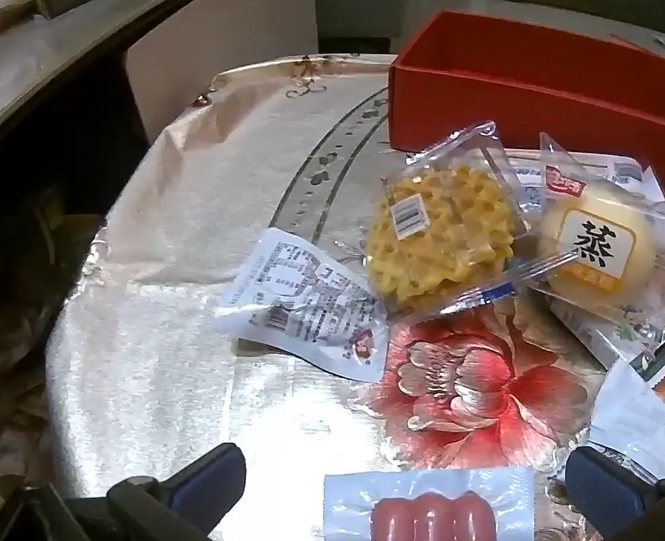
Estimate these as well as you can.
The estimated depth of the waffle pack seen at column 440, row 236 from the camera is 23.0cm.
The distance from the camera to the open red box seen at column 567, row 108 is 29.4cm.
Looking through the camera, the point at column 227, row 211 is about 33.6cm away.
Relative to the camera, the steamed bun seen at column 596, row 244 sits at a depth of 20.1cm.
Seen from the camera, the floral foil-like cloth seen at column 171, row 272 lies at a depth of 30.1cm.
